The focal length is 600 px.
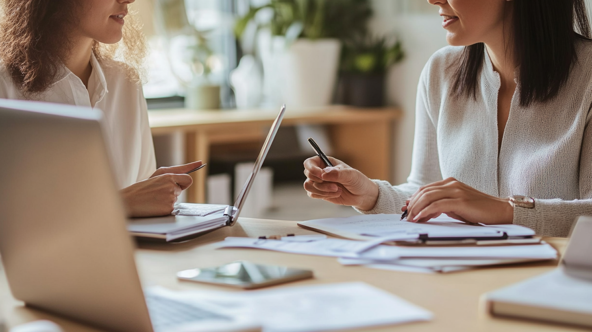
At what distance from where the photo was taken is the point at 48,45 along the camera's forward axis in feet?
4.51

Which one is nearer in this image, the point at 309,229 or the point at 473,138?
the point at 309,229

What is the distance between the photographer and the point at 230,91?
12.2 ft

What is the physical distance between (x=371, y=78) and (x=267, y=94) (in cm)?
68

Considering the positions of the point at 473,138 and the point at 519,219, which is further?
the point at 473,138

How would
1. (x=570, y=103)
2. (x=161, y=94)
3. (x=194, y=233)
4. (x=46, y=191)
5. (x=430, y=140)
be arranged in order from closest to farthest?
(x=46, y=191) < (x=194, y=233) < (x=570, y=103) < (x=430, y=140) < (x=161, y=94)

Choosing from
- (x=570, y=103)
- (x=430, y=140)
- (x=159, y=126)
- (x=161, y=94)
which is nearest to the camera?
(x=570, y=103)

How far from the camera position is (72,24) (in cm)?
141

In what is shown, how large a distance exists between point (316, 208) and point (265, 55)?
0.97 meters

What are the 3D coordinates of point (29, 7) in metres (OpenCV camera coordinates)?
(-0.60, -0.36, 1.36)

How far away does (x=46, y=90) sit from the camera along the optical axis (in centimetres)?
134

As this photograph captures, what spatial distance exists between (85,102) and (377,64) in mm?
2428

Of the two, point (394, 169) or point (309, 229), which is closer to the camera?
point (309, 229)

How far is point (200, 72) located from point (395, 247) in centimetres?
260

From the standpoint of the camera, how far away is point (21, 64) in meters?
1.32

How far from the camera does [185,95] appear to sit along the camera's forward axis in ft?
11.3

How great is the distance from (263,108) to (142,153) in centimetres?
210

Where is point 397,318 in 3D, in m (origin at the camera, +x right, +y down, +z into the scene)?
(0.11, 0.17, 0.67)

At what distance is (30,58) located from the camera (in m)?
1.32

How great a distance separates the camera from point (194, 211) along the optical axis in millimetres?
1157

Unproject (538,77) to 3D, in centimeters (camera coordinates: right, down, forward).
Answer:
(55, -20, 135)

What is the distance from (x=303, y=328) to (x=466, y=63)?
1080 mm

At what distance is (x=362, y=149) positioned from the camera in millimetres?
3680
